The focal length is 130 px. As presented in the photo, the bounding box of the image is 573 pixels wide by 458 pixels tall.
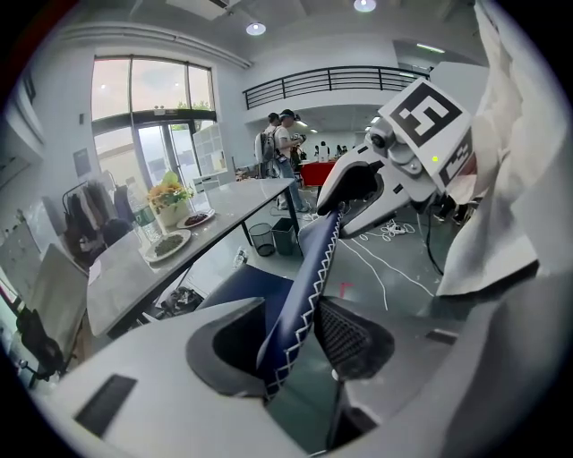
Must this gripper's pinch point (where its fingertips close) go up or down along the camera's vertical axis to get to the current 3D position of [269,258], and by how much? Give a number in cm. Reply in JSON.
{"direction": "down", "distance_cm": 24.1}

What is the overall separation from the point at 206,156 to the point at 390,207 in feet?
13.05

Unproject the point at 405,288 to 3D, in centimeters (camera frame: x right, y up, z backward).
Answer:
(95.3, -48.4, -84.4)

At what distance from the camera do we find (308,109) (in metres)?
3.47

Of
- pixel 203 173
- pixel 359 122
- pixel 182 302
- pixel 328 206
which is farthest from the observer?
pixel 359 122

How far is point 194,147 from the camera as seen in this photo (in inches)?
118.69

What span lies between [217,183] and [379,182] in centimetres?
339.2

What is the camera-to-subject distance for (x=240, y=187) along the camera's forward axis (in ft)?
2.84

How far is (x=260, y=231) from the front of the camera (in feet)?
4.48

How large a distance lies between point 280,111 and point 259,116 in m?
0.86

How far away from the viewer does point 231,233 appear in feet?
6.12

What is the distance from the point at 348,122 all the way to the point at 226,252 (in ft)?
21.94

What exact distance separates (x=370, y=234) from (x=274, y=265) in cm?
118.5

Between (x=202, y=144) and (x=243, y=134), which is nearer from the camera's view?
(x=202, y=144)

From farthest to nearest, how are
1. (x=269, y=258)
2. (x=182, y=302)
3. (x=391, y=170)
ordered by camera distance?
(x=269, y=258)
(x=182, y=302)
(x=391, y=170)

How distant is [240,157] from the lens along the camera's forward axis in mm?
4354

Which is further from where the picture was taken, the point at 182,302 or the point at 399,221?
the point at 399,221

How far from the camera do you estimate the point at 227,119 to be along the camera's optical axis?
3488mm

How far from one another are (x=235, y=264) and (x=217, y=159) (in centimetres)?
290.2

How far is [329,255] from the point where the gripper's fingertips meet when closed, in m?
0.04

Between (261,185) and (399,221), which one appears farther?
(399,221)

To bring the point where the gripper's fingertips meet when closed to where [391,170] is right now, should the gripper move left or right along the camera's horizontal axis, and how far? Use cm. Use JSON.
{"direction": "right", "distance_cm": 10.2}

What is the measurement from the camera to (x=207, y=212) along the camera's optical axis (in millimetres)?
484

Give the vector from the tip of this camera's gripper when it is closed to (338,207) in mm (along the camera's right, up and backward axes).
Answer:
(66, 86, -80)

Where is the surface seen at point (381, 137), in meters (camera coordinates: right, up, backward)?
(0.091, 0.090, -0.100)

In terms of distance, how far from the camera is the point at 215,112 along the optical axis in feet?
10.59

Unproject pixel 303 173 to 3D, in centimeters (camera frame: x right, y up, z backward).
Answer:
(22.9, 82.8, -188.5)
